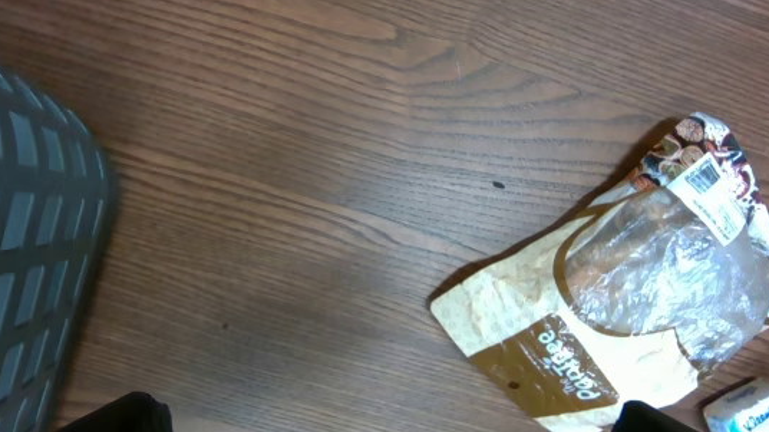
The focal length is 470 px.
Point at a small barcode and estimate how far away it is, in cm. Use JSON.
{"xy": [703, 177], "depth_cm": 28.8}
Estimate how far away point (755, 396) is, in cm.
32.6
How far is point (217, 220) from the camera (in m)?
0.301
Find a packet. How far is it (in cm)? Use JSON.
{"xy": [597, 320], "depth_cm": 27.9}
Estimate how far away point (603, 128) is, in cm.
32.0
